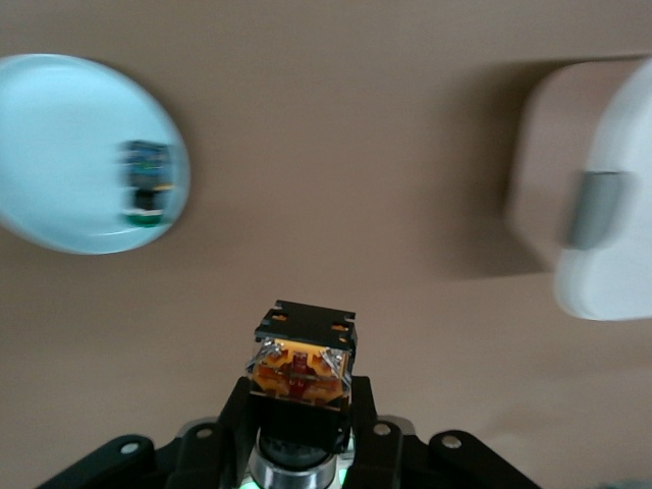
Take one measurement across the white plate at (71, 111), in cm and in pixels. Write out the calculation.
Actual size ≈ 18.1 cm
Edge pixels: (94, 62), (94, 253)
Size in pixels = 253 − 62 = 191 px
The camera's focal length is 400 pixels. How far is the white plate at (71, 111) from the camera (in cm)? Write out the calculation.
Depth = focal length × actual size / size in pixels = 400 × 18.1 / 191 = 37.9 cm
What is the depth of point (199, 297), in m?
0.463
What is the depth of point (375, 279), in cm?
48.5
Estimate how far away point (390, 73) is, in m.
0.379
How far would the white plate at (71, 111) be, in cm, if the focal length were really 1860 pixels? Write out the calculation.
Depth = focal length × actual size / size in pixels = 1860 × 18.1 / 191 = 176.3 cm
